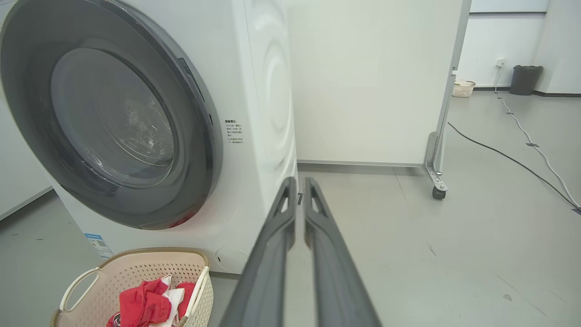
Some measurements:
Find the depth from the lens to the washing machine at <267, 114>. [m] Approximately 0.474 m.
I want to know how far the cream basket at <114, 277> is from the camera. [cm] Approximately 53.4 cm.
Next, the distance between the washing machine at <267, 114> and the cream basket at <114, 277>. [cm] Approximately 54.8 cm.
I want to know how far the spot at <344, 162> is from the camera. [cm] Approximately 107.7 cm.
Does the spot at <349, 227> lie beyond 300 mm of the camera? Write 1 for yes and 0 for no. 1
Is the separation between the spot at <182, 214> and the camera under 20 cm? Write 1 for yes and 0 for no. 0
